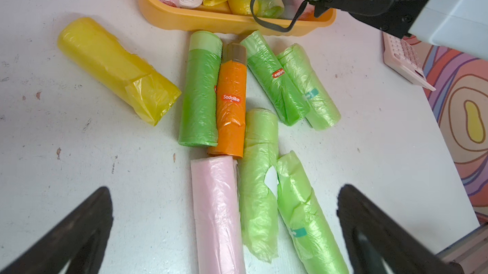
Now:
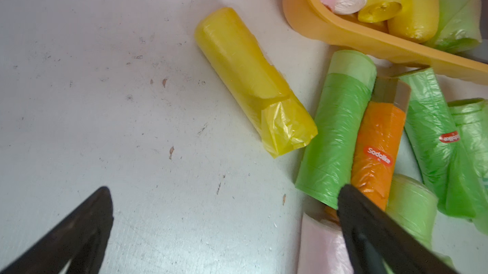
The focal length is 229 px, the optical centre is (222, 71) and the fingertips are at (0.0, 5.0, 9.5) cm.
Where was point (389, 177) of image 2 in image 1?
[242, 111]
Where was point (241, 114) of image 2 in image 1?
[121, 102]
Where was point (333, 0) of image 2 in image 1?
out of view
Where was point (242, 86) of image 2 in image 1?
[109, 76]
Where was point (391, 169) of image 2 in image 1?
[242, 105]
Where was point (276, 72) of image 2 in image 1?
[138, 59]
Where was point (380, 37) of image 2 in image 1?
[215, 16]
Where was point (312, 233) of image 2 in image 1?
[194, 169]
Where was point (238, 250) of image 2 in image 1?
[142, 211]
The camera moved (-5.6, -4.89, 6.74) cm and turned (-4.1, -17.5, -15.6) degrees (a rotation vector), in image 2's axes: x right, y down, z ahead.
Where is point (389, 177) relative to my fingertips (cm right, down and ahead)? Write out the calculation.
Same point in image 1: (242, 111)
Lens distortion: small
Without the rotation = (242, 111) rotated by (4.1, 17.5, 15.6) degrees = (305, 111)
Parallax in x = 305 − 389 = -84 px
Pixels from centre = 305 − 222 = 83 px
Depth = (focal length × move right − pixels from centre × move ahead) / parallax = (229 × (-5.6) − 83 × 6.74) / (-84) = (-1282.4 − 559.42) / (-84) = -1841.82 / (-84) = 21.9 cm
Right of the camera ≈ 16.0 cm
Down from the camera ≈ 9.6 cm
From the fingertips = (right, down, depth) − fingertips = (16.0, 9.6, 21.9) − (0.0, 5.0, 9.5) = (16.0, 4.6, 12.4) cm
If I closed now, would that point be between the fingertips? no
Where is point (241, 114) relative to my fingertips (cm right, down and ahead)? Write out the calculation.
Same point in image 1: (121, 102)
Lens distortion: small
Without the rotation = (121, 102) rotated by (4.1, 17.5, 15.6) degrees = (194, 67)
Parallax in x = 194 − 241 = -47 px
Pixels from centre = 194 − 222 = -28 px
Depth = (focal length × move right − pixels from centre × move ahead) / parallax = (229 × (-5.6) − (-28) × 6.74) / (-47) = (-1282.4 − (-188.72)) / (-47) = -1093.68 / (-47) = 23.3 cm
Right of the camera ≈ 2.0 cm
Down from the camera ≈ 4.1 cm
From the fingertips = (right, down, depth) − fingertips = (2.0, 4.1, 23.3) − (0.0, 5.0, 9.5) = (2.0, -0.9, 13.8) cm
If I closed now, would that point be between the fingertips? no
